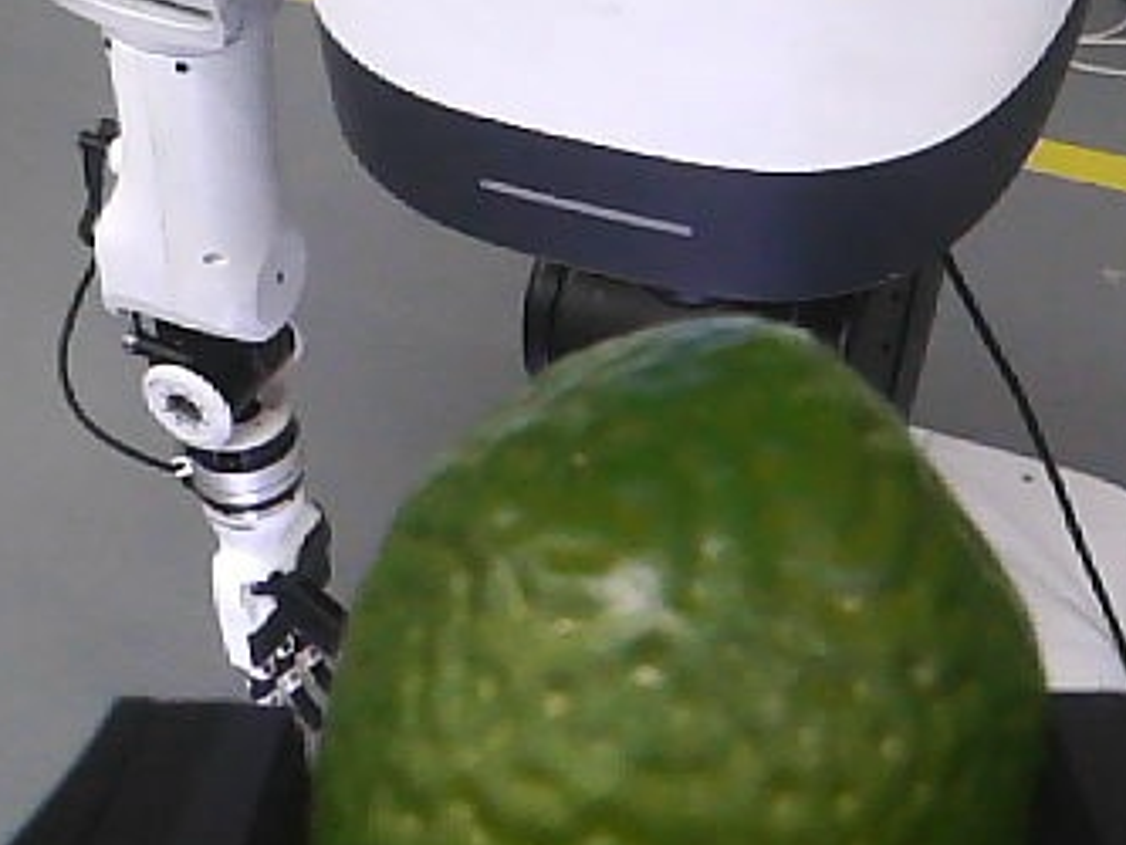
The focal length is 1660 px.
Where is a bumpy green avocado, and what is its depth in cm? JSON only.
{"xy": [681, 765], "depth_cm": 10.0}
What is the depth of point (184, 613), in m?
1.43
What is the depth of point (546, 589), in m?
0.10
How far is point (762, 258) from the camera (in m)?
0.54
